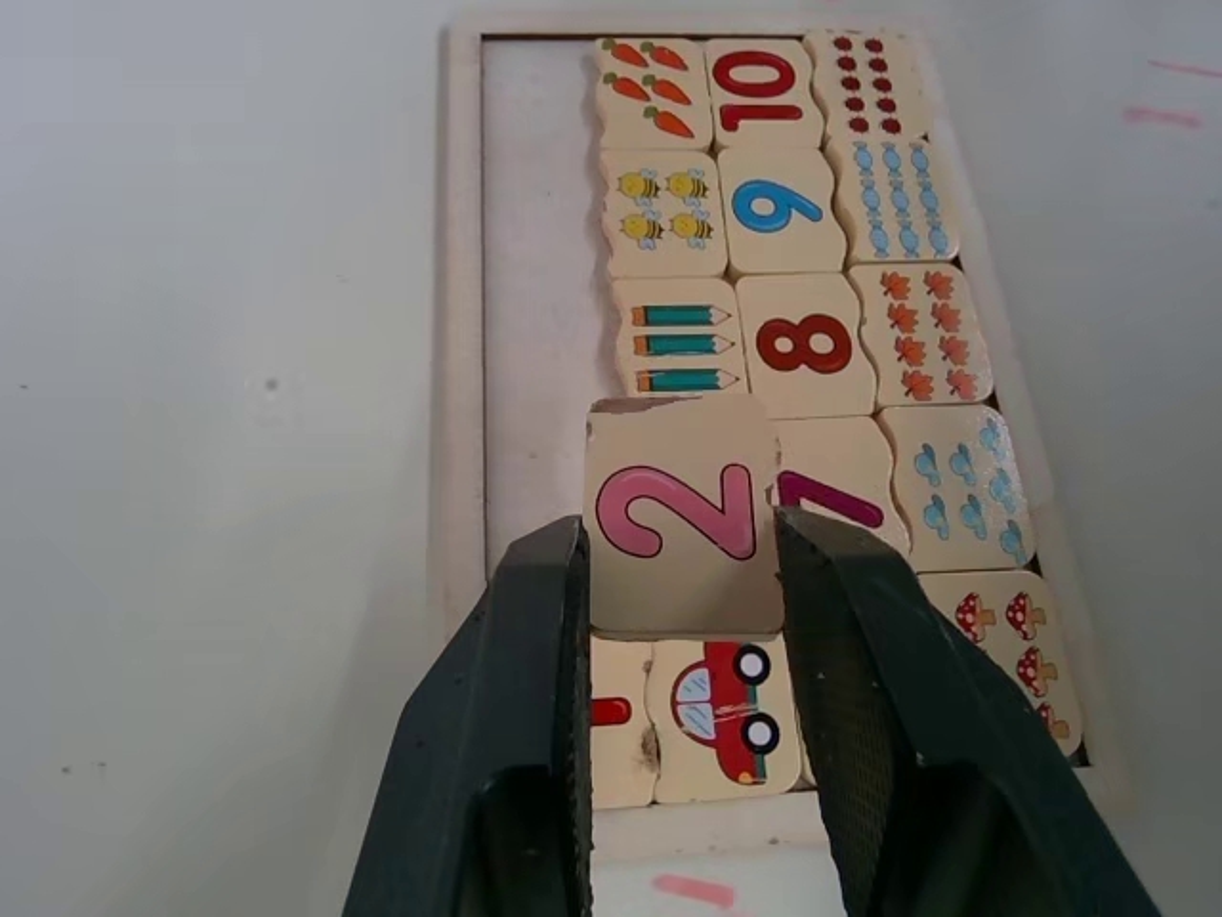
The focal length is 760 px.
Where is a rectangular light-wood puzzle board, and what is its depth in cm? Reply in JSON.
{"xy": [562, 209], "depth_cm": 17.6}
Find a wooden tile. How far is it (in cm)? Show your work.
Pixel: (808, 367)
Edge pixels: (746, 354), (858, 338)
Apparent size = √((858 - 746)² + (354 - 338)²) = 113 px
True size ≈ 2.6 cm
Depth = focal length · true size / apparent size = 760 · 2.6 / 113 = 17.5 cm
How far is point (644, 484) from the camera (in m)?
0.100
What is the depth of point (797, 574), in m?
0.090
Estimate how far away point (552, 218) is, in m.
0.175
